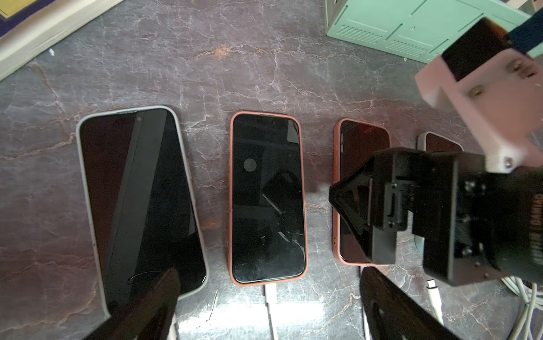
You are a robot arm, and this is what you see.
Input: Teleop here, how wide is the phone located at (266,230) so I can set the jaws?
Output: The phone located at (266,230): about 74 millimetres.
